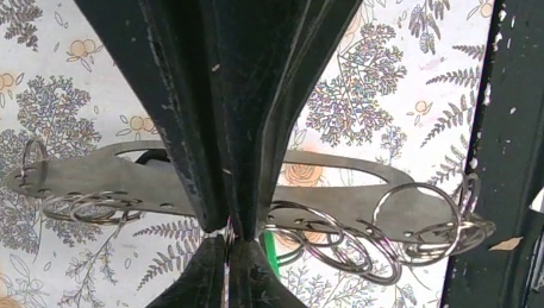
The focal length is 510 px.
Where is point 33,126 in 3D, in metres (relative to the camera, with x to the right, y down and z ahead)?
(-0.163, -0.019, 0.341)

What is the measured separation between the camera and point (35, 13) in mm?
326

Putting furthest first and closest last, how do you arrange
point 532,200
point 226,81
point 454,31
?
point 532,200
point 454,31
point 226,81

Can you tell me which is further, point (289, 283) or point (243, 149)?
point (289, 283)

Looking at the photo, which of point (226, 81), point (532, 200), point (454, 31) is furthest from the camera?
point (532, 200)

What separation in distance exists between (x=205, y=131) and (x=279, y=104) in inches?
0.76

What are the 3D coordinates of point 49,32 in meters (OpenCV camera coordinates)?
(-0.145, -0.079, 0.329)

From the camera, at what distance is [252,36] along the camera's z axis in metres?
0.083

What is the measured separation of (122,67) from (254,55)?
0.026 metres

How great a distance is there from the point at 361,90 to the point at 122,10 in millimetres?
283

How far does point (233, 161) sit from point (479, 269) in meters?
0.336

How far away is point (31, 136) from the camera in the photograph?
34.3 cm

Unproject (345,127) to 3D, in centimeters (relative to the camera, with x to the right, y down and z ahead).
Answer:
(5.0, -1.8, 35.9)

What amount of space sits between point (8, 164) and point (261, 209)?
28.5cm

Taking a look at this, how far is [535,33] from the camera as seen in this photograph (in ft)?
1.159

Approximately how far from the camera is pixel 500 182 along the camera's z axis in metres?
0.375

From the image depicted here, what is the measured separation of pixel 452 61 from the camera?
354mm

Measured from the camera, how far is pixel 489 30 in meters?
0.353

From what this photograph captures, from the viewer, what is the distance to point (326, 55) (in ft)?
0.421

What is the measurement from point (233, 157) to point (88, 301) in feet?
1.033

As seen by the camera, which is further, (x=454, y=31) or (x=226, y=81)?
(x=454, y=31)

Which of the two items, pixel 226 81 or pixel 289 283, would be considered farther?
pixel 289 283

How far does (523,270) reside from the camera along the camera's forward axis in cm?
39.0
